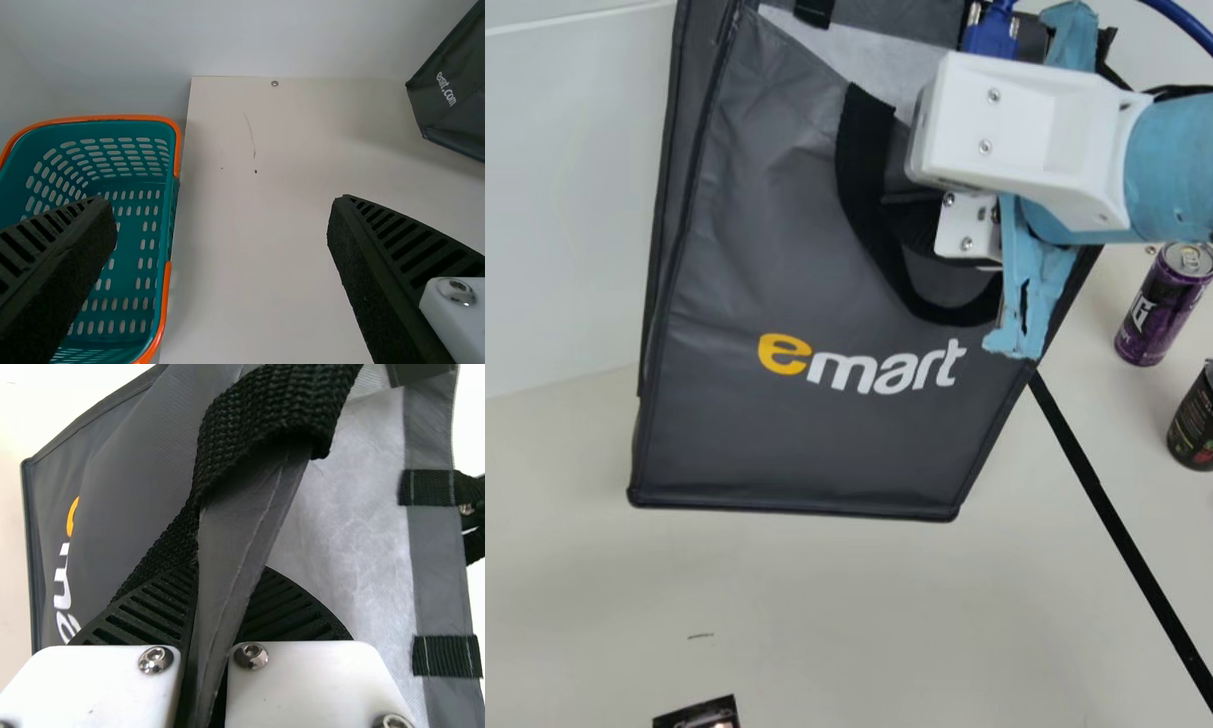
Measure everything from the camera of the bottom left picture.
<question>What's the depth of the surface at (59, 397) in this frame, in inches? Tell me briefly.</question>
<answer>Maybe 20.1 inches.</answer>
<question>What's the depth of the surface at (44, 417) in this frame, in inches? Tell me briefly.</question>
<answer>Maybe 19.2 inches.</answer>
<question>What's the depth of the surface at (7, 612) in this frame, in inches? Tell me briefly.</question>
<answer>Maybe 15.4 inches.</answer>
